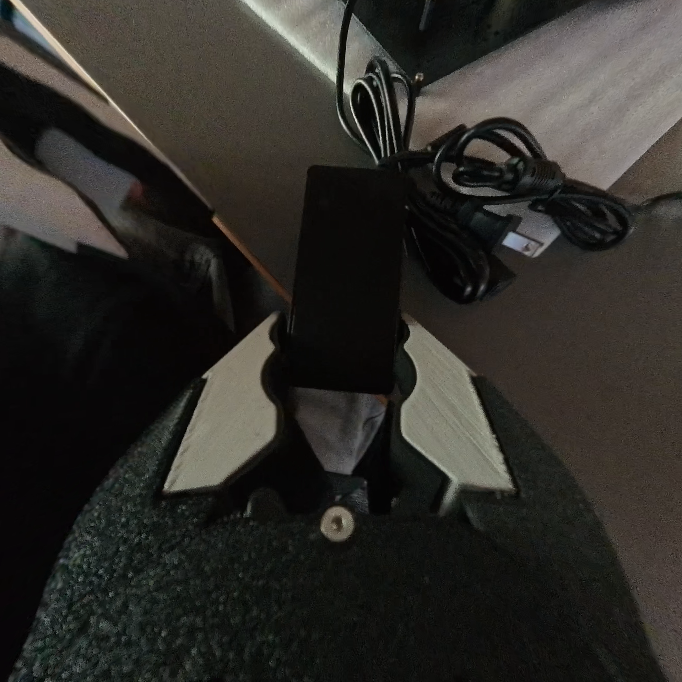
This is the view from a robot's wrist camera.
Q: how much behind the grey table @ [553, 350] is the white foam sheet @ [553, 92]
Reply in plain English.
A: The depth of the white foam sheet @ [553, 92] exceeds that of the grey table @ [553, 350] by 3.4 cm.
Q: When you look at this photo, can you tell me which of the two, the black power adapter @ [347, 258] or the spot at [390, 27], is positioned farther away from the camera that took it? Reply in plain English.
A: Depth comparison of the black power adapter @ [347, 258] and the spot at [390, 27]: the farther is the spot at [390, 27].
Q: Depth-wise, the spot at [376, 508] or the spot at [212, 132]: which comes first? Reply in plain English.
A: Depth-wise, of the spot at [376, 508] and the spot at [212, 132], the nearer is the spot at [212, 132].
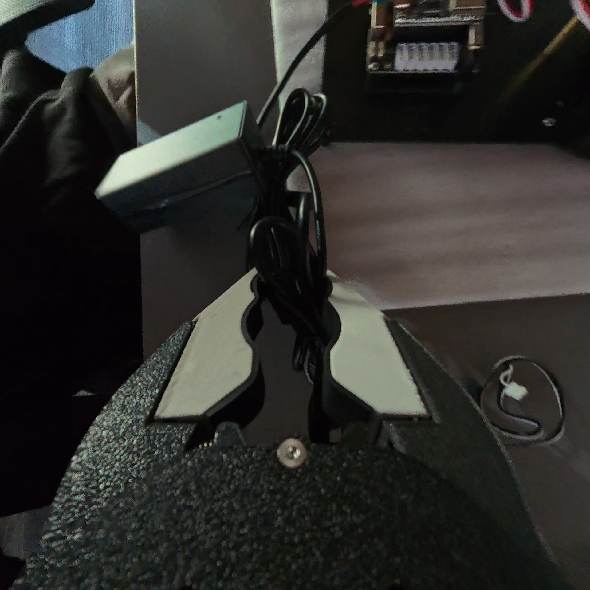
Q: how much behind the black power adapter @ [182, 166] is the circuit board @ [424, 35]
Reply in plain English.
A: The depth of the circuit board @ [424, 35] exceeds that of the black power adapter @ [182, 166] by 2.1 cm.
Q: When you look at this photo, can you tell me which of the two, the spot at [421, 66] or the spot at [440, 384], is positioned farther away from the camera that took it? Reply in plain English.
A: Depth comparison of the spot at [421, 66] and the spot at [440, 384]: the farther is the spot at [421, 66].
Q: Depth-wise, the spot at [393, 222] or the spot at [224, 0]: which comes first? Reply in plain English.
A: Depth-wise, of the spot at [393, 222] and the spot at [224, 0], the nearer is the spot at [393, 222].
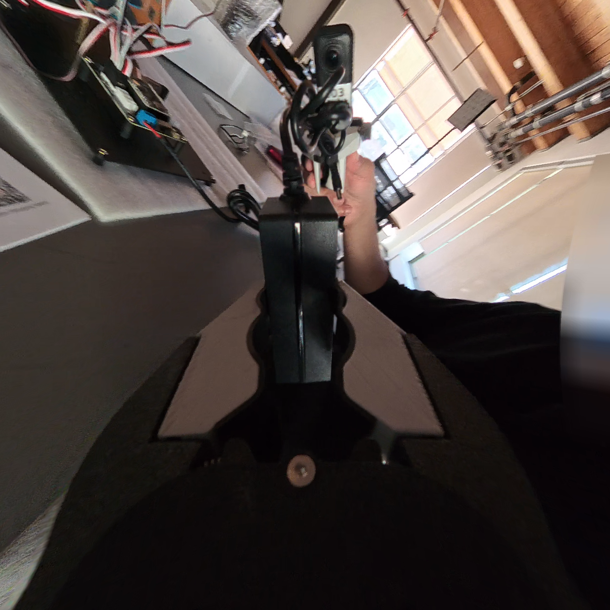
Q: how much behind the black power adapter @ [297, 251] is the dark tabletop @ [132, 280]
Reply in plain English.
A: The depth of the dark tabletop @ [132, 280] exceeds that of the black power adapter @ [297, 251] by 5.6 cm.
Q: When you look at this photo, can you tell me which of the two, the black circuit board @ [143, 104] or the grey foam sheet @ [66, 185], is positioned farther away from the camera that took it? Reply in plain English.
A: Depth comparison of the black circuit board @ [143, 104] and the grey foam sheet @ [66, 185]: the farther is the black circuit board.
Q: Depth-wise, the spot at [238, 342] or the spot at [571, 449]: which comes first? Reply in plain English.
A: Depth-wise, of the spot at [238, 342] and the spot at [571, 449], the nearer is the spot at [238, 342].
